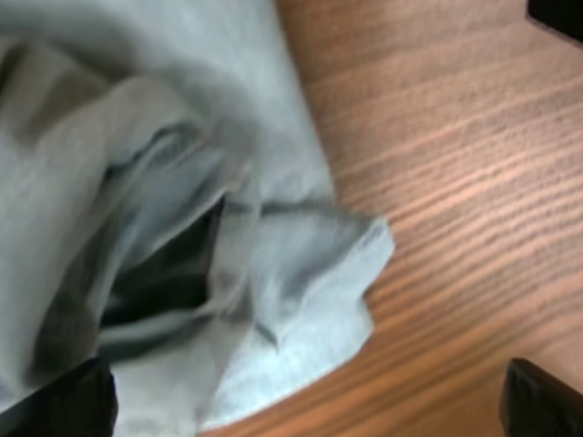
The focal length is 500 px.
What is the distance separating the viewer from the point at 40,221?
4.35 inches

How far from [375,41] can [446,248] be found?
0.10m

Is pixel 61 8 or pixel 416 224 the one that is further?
pixel 416 224

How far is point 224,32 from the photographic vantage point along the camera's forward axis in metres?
0.13

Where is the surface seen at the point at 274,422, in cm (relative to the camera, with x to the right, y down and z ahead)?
(-0.7, 9.0, 22.1)

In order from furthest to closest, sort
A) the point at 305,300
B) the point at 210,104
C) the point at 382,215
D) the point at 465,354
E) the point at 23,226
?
the point at 465,354, the point at 382,215, the point at 305,300, the point at 210,104, the point at 23,226

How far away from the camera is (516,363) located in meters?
0.09

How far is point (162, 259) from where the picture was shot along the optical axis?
0.451 ft

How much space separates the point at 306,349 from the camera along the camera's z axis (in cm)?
18.4

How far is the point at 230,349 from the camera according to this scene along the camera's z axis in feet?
0.49

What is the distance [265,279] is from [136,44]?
80 mm

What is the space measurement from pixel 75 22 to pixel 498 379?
0.828 ft

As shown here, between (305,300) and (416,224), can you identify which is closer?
(305,300)

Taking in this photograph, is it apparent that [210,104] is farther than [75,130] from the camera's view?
Yes

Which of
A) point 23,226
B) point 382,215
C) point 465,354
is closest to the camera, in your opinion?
point 23,226

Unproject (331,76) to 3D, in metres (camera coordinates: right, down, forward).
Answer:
(0.014, -0.050, 0.174)

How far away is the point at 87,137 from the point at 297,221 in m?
0.07

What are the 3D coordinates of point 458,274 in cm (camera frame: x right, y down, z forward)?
(7.7, 2.6, 22.5)

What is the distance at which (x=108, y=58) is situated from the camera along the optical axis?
0.12 meters

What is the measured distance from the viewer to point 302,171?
158 mm

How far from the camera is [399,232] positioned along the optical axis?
0.21 meters

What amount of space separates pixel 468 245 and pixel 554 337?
9.2cm

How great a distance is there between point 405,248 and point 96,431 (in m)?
0.15
